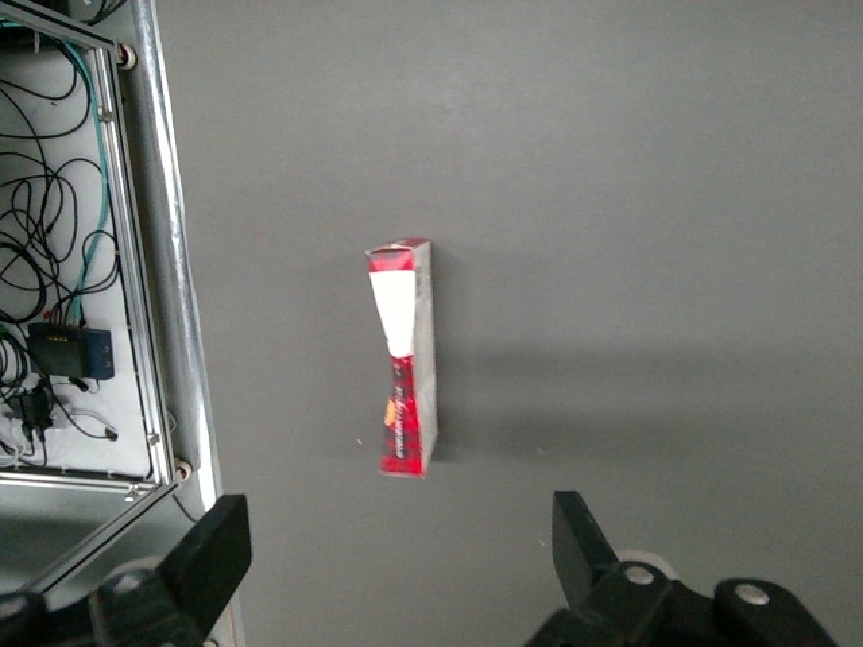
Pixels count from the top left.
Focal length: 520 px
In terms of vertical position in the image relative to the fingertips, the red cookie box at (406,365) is further up.
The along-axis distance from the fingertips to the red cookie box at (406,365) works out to 29.4 centimetres.
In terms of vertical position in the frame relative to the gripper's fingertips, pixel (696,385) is further up.
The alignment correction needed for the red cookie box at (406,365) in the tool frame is 1.1 centimetres to the left and 2.8 centimetres down.
